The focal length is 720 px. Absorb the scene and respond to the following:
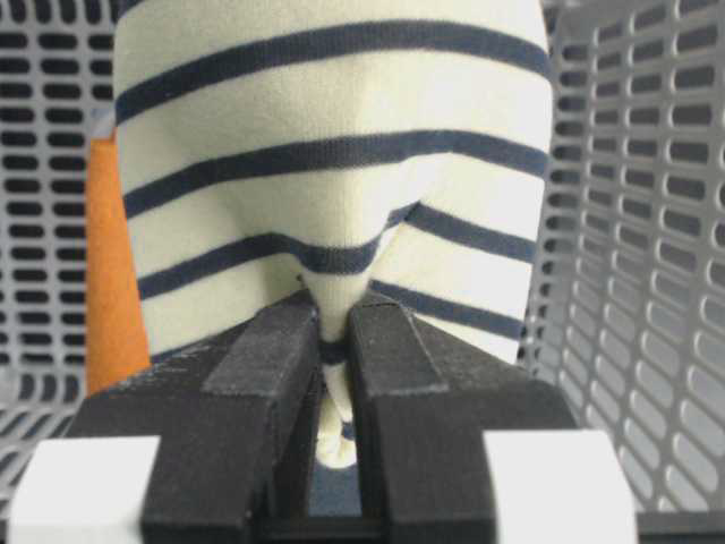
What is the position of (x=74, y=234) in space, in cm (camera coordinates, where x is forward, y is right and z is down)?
(40.2, -15.4, -1.9)

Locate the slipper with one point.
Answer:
(339, 169)

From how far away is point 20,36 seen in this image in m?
0.352

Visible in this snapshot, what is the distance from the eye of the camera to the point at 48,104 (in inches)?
14.37

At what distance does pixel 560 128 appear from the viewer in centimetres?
38.7

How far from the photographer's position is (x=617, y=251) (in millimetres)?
346

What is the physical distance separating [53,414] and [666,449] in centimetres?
32.9

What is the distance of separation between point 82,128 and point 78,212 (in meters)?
0.050

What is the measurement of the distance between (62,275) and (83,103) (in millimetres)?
104

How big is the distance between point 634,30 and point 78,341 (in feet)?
1.132

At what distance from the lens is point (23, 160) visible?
0.386 metres

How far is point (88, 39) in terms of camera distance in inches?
13.87

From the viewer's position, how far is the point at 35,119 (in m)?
0.370

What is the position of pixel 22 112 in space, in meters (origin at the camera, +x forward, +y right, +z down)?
(0.374, -0.171, -0.081)

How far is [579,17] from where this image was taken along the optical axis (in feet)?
1.151
